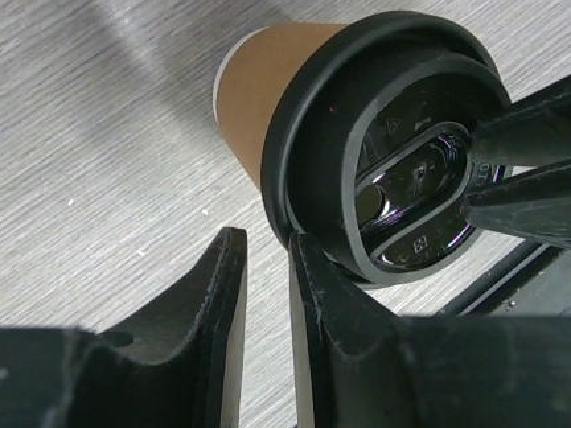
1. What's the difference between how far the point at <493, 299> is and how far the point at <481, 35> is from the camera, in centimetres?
11.7
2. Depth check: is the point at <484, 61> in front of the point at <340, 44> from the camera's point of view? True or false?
False
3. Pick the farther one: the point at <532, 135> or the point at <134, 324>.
point at <532, 135>
